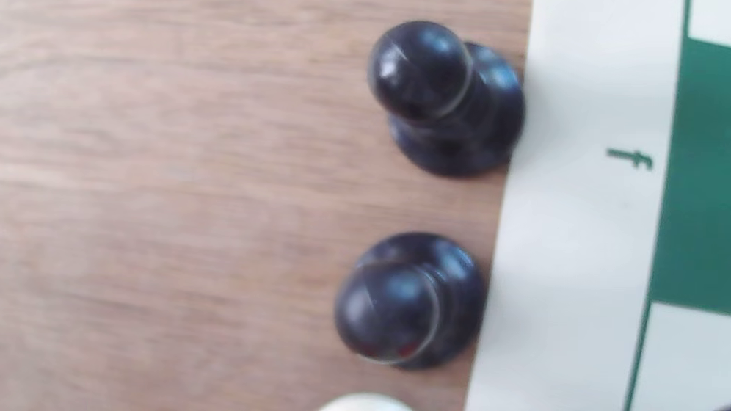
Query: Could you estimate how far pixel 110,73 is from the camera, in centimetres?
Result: The camera is 13.6 cm from pixel 110,73.
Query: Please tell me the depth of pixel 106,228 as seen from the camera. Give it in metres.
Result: 0.135 m from the camera.
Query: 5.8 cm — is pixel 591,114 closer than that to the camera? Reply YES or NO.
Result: NO
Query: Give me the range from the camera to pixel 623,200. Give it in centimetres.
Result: Somewhere near 11.9 cm.
